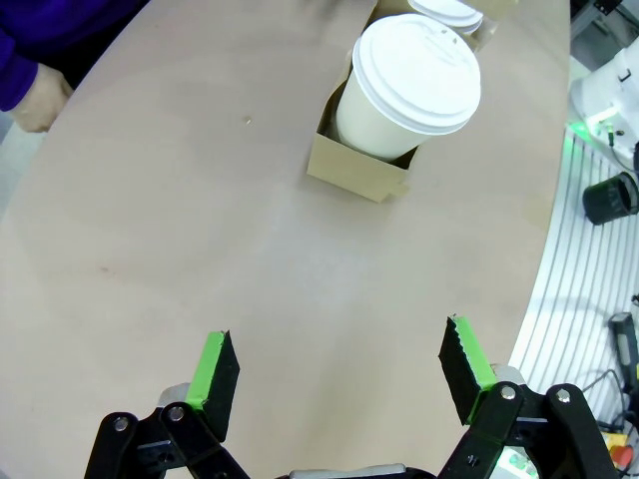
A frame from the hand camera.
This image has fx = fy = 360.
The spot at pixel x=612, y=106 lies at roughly 0.56 m from the camera.
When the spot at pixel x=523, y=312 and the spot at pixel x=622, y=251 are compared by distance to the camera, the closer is the spot at pixel x=523, y=312.
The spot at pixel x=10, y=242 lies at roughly 0.31 m from the camera.
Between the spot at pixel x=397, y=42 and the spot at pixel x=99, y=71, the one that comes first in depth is the spot at pixel x=397, y=42.
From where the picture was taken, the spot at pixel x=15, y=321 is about 0.30 m away.
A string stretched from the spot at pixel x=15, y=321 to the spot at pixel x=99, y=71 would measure 0.32 m.
